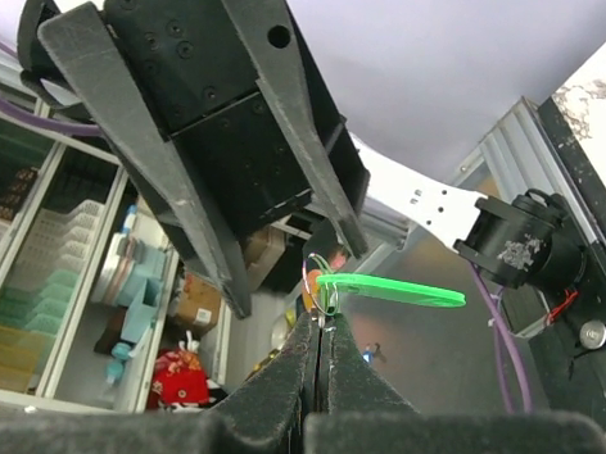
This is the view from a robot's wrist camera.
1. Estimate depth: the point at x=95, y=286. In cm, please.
~226.5 centimetres.
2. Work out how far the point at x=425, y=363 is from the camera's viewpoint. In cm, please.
~70.7 centimetres.
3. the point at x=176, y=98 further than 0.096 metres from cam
Yes.
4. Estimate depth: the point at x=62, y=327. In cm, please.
~198.6 centimetres.
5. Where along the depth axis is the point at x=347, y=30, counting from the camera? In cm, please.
~65.4 centimetres.
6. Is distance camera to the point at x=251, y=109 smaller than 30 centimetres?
Yes.
